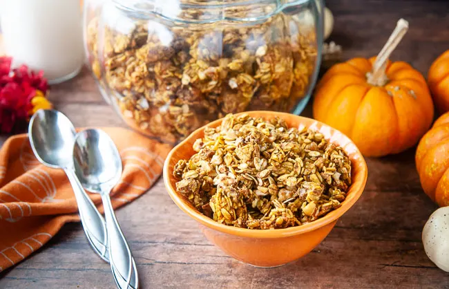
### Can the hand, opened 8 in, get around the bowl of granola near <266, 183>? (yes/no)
yes

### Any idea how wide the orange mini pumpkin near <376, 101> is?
3.6 in

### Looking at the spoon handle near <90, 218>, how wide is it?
0.6 in

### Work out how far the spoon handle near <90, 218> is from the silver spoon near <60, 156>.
2.7 in

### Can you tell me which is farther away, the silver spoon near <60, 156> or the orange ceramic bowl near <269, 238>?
the silver spoon

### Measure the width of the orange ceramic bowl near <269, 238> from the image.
4.3 in

